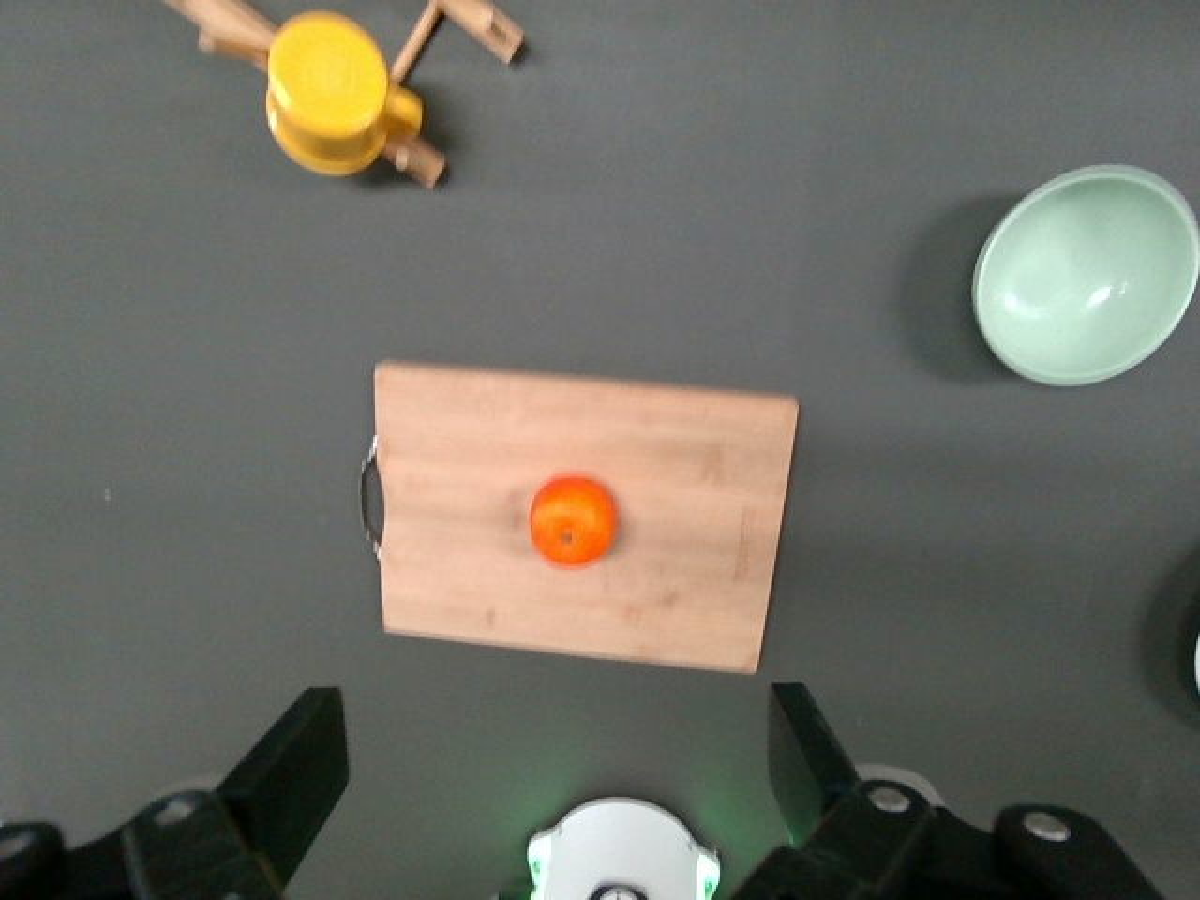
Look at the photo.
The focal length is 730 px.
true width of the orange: 6.5 cm.
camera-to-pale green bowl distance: 50.6 cm.
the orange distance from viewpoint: 53.6 cm.
